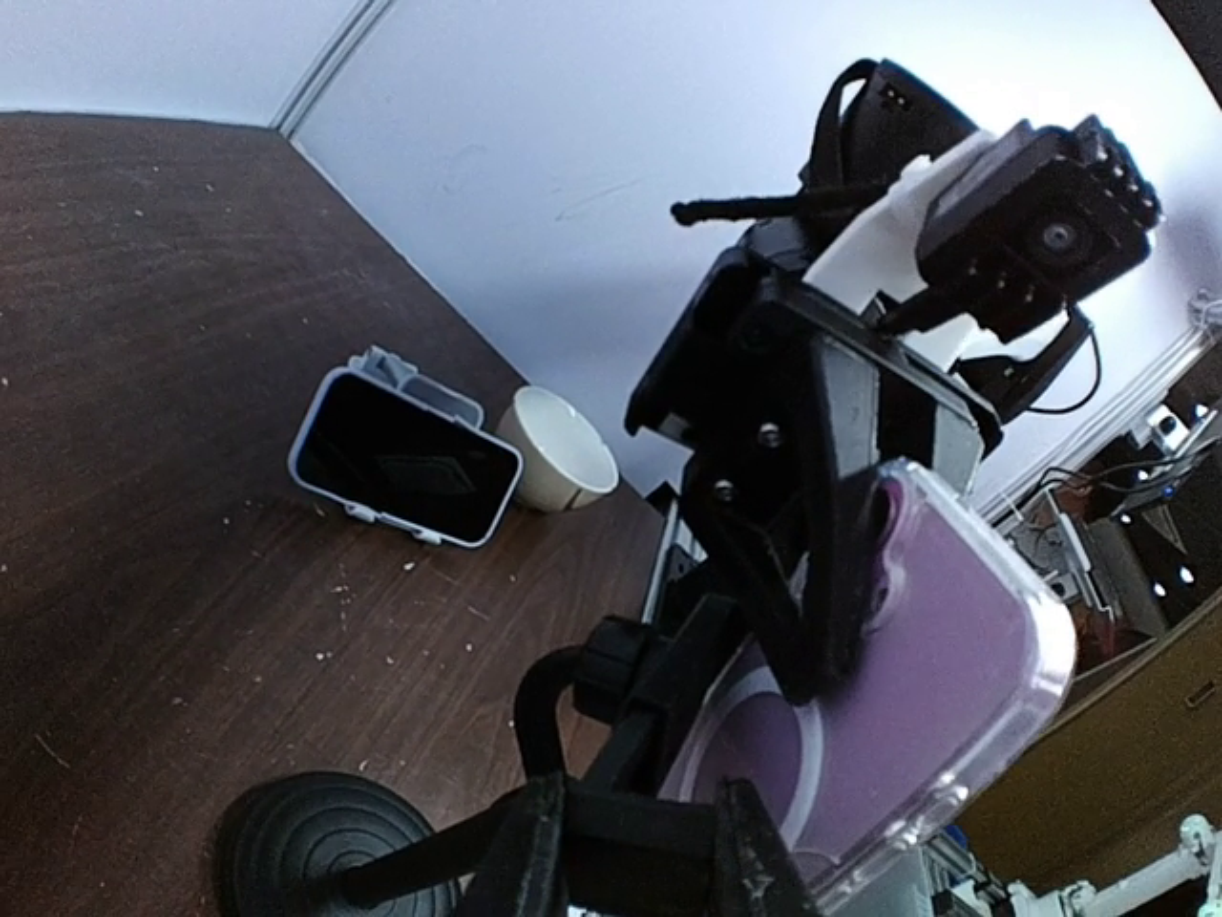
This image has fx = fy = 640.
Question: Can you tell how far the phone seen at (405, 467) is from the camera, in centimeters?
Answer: approximately 38.2 centimeters

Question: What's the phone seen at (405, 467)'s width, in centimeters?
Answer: approximately 7.8 centimeters

